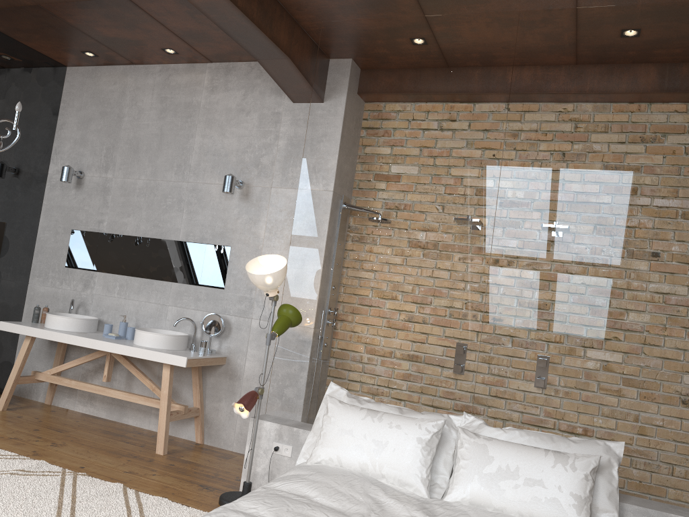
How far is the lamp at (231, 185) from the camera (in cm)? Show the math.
Opposite edges: (223, 184), (243, 184)
True size ≈ 17.8 cm
Size in pixels = 243 − 223 = 20 px
Focal length ≈ 600 px
Distance from the camera = focal length × true size ÷ size in pixels = 600 × 17.8 ÷ 20 = 534.0 cm
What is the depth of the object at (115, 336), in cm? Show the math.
Opposite edges: (103, 335), (124, 338)
True size ≈ 18.5 cm
Size in pixels = √((124 − 103)² + (338 − 335)²) = 21 px
Distance from the camera = focal length × true size ÷ size in pixels = 600 × 18.5 ÷ 21 = 528.6 cm
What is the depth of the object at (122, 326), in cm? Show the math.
Opposite edges: (125, 315), (121, 338)
True size ≈ 20.6 cm
Size in pixels = √((125 − 121)² + (338 − 315)²) = 23 px
Distance from the camera = focal length × true size ÷ size in pixels = 600 × 20.6 ÷ 23 = 537.4 cm
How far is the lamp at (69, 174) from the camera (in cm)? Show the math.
Opposite edges: (60, 174), (84, 174)
True size ≈ 23.0 cm
Size in pixels = 84 − 60 = 24 px
Distance from the camera = focal length × true size ÷ size in pixels = 600 × 23.0 ÷ 24 = 575.0 cm
